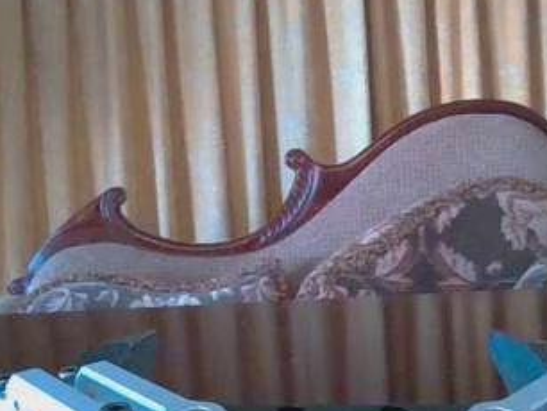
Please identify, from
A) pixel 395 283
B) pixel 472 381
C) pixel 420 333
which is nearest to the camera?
pixel 472 381

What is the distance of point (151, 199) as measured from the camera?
2.647m

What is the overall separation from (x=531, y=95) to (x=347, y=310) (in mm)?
1969

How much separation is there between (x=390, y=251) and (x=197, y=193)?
1042 millimetres

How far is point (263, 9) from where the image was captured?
2.542 metres

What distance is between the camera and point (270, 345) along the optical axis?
0.707m

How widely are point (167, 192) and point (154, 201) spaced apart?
0.059m

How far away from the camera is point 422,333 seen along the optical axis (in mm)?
720

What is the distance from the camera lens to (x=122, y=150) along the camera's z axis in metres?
2.640

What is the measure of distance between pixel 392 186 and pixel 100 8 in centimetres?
134.3

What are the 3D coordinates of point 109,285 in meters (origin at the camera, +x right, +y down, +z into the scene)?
(-0.437, 0.213, 1.899)

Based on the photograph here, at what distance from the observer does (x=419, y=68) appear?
2.536 m

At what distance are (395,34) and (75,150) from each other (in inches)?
50.14

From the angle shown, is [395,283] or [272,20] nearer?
[395,283]

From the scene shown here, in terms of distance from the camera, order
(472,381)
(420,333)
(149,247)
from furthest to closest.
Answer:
(149,247)
(420,333)
(472,381)

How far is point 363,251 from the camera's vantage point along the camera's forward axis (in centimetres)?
181.2

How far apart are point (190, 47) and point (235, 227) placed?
689 millimetres

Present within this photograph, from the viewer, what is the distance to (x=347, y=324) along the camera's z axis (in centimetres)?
76.8

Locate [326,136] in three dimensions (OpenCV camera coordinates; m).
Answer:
(0.196, -0.254, 2.567)

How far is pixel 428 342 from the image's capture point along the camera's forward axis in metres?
0.692

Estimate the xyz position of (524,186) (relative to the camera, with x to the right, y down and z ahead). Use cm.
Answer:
(63.7, -4.8, 175.5)

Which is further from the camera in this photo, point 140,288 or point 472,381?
point 140,288

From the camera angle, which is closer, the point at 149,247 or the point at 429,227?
the point at 429,227
